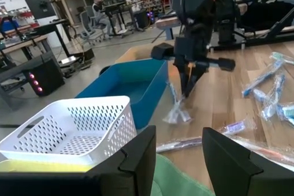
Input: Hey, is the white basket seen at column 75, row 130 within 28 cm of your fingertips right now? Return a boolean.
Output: false
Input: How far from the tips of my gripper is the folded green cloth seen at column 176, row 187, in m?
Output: about 0.181 m
